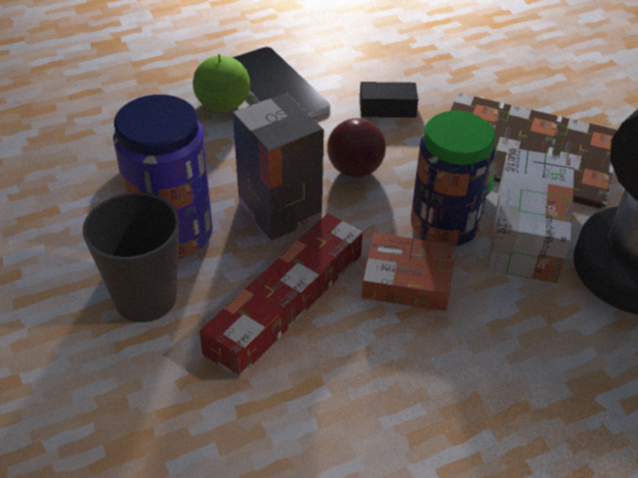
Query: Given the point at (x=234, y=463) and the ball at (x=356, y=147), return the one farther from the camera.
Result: the ball at (x=356, y=147)
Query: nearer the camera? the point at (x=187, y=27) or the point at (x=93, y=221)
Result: the point at (x=93, y=221)
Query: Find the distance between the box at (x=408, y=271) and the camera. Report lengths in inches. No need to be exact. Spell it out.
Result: thirty-four inches
